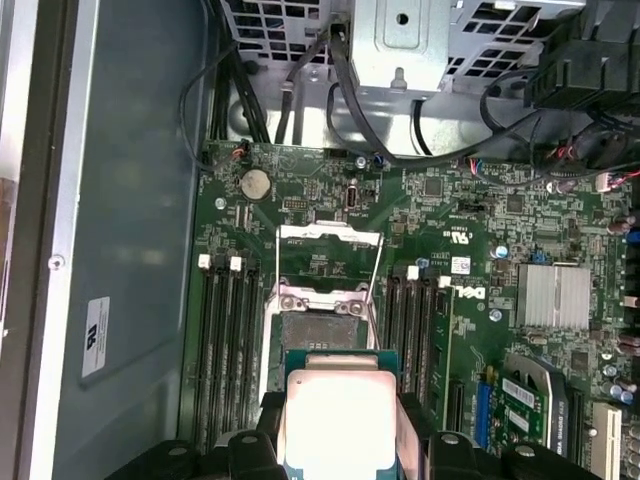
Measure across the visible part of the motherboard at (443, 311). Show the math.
Real span ≈ 30.3 cm
Edge pixels: (188, 294), (626, 324)
Span in the image = √((626 - 188)² + (324 - 294)²) = 439 px
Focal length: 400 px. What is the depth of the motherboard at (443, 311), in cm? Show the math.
Depth = focal length × real span / span in the image = 400 × 30.3 / 439 = 27.6 cm
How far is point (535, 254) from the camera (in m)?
0.274
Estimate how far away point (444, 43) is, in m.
0.196
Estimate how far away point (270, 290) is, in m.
0.270
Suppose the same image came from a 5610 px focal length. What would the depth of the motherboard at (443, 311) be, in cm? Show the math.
Depth = focal length × real span / span in the image = 5610 × 30.3 / 439 = 387.2 cm
